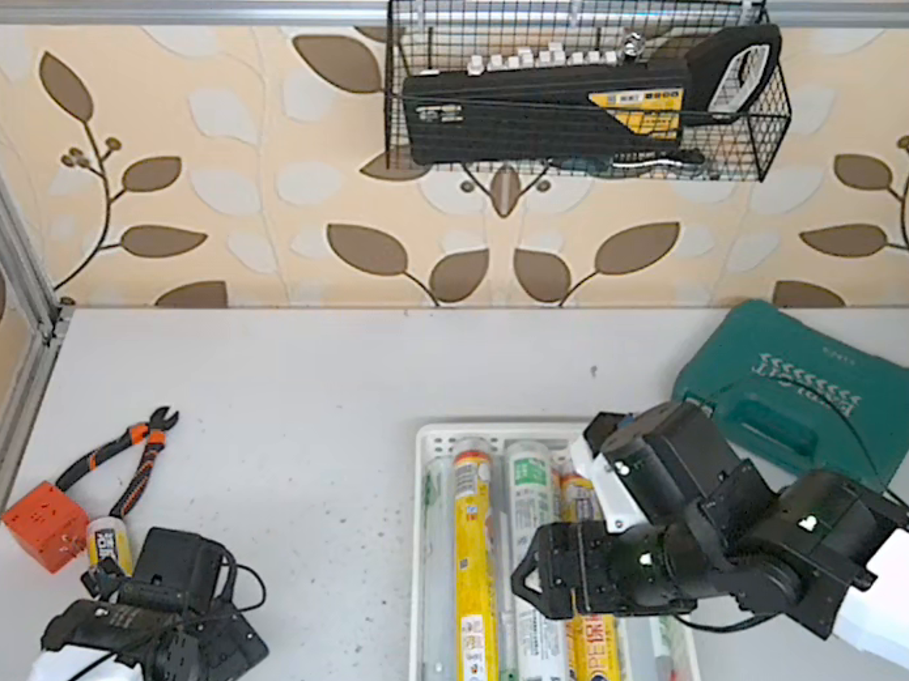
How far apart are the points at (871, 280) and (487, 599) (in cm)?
69.3
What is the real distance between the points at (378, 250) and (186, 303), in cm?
27.1
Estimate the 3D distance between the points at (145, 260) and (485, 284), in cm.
42.9
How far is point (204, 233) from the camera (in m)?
1.18
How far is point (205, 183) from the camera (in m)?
1.11
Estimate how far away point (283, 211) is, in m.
1.15
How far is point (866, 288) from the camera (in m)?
1.23
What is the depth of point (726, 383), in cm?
109.5
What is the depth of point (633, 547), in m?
0.65
